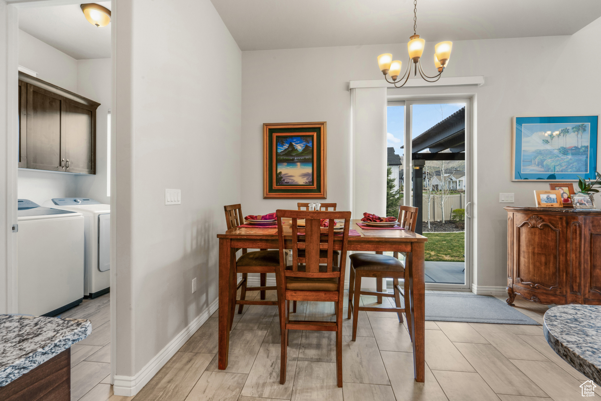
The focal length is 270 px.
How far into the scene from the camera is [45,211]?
243cm

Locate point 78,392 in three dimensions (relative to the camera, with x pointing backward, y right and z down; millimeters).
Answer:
(-1494, -1209, 1040)

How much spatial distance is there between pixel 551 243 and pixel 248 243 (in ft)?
8.68

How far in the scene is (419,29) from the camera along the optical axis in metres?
2.86

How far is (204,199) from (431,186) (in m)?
2.58

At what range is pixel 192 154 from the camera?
7.00 feet

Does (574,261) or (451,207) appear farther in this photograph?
(451,207)

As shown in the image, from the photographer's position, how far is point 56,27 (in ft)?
8.98

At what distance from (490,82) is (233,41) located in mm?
2878

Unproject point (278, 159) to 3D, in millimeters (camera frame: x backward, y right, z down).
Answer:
(-3279, -268, -483)

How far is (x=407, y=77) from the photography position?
233 centimetres

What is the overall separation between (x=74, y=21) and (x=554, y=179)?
5130 mm

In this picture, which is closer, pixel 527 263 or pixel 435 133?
pixel 527 263

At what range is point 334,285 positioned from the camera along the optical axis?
1.65m

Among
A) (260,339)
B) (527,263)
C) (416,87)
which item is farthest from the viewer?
(416,87)

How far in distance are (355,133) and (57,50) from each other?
11.6ft

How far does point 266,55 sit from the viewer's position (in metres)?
3.29

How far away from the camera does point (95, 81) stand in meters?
3.37

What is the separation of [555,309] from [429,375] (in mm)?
1443

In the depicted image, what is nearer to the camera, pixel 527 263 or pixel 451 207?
pixel 527 263

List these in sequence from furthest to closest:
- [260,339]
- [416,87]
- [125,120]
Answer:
[416,87] → [260,339] → [125,120]

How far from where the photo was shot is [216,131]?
2.59 m

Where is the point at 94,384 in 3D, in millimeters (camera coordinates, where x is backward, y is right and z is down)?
(-1566, -1177, 1045)
